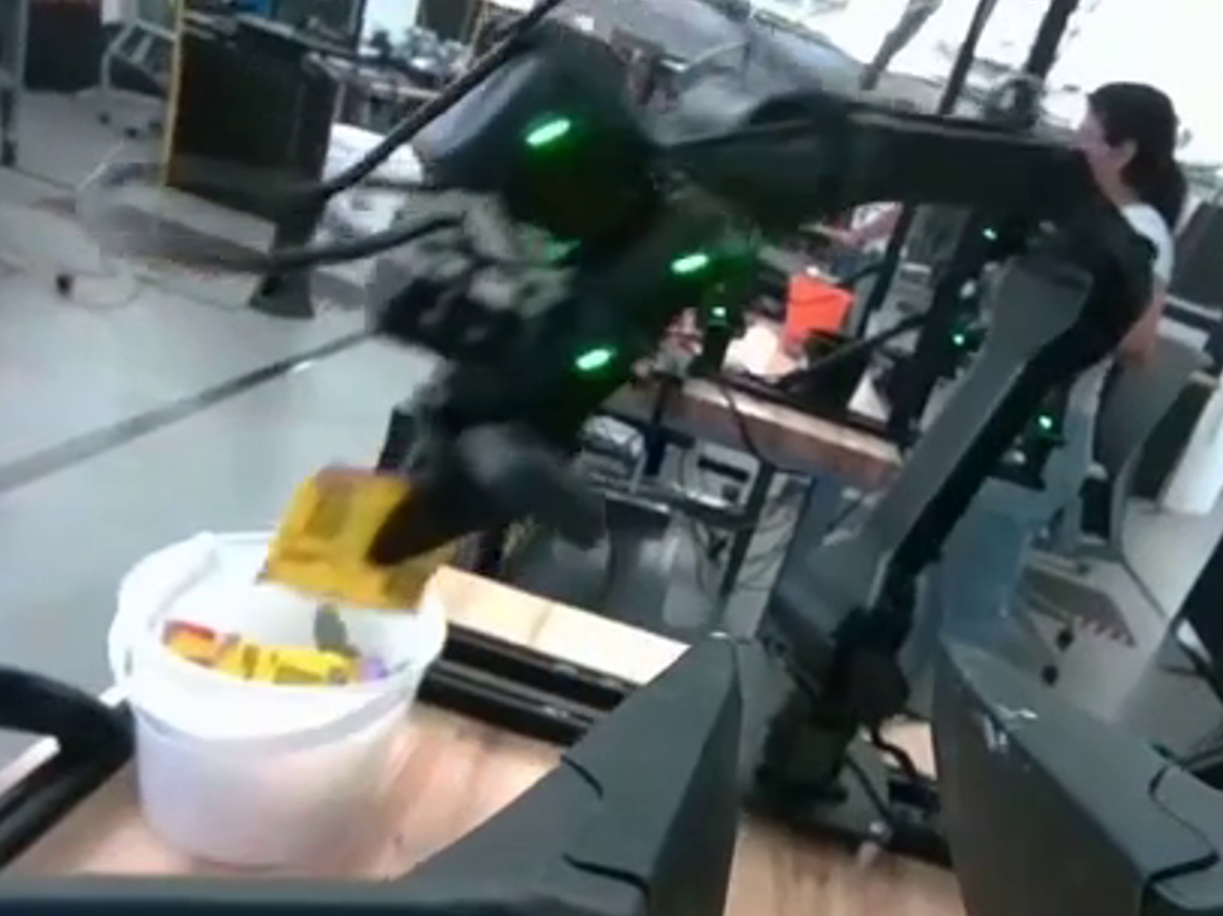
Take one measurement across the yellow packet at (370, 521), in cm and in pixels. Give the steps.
Actual span ≈ 6.5 cm
Edge pixels: (343, 603), (386, 474)
Span in the image = √((386 - 343)² + (603 - 474)²) = 136 px
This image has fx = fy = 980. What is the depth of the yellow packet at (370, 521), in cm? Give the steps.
Distance = focal length · actual span / span in the image = 980 · 6.5 / 136 = 46.8 cm
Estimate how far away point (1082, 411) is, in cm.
182.5
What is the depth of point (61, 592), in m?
2.007
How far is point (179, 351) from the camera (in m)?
3.356
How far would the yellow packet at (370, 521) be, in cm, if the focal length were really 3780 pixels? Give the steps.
Distance = focal length · actual span / span in the image = 3780 · 6.5 / 136 = 180.7 cm
